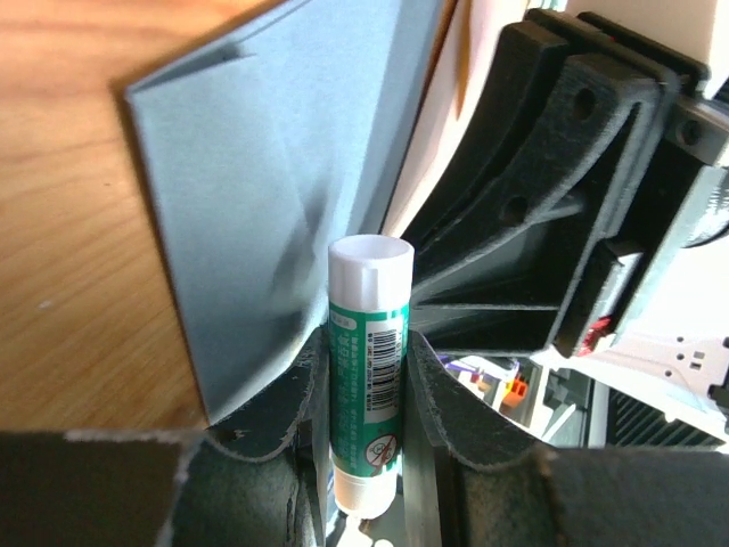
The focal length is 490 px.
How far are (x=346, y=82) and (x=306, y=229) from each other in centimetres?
3.5

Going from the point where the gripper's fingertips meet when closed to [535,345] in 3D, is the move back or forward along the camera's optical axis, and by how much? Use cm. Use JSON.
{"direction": "forward", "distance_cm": 2.9}

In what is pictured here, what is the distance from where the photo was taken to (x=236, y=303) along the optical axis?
3.96 inches

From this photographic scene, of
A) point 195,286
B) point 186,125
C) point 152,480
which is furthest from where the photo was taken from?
point 195,286

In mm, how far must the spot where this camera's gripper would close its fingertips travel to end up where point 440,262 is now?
31

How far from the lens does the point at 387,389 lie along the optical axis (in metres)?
0.12

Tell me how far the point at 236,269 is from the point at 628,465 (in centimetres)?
7.5

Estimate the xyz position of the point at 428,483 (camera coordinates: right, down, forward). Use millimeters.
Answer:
(9, 30, 70)

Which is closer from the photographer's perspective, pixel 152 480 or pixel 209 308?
pixel 152 480

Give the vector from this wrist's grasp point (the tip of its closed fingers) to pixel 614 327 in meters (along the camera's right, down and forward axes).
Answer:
(0.084, 0.000, 0.016)

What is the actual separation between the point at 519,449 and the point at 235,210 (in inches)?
2.27

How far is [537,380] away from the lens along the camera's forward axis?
181.30 inches

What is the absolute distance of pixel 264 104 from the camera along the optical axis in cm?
7.8

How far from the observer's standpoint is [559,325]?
171mm

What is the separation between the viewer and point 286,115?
8.6 centimetres

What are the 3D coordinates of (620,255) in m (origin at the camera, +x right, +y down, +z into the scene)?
(0.076, -0.005, 0.143)

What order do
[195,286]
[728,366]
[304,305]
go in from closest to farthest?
[195,286] < [304,305] < [728,366]

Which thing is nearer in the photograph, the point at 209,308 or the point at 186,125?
the point at 186,125

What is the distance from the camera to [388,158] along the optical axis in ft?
0.52

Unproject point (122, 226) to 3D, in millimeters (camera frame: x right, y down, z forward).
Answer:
(-30, -6, 61)

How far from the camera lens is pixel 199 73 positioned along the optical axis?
6.1cm

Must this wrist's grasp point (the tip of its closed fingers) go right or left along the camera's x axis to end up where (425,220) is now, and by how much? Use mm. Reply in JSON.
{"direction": "right", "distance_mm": 19}

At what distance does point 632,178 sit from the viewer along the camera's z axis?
13.1cm

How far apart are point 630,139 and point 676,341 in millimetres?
399

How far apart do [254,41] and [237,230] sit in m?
0.03

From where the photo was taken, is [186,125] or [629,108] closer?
[186,125]

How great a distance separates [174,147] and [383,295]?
0.190ft
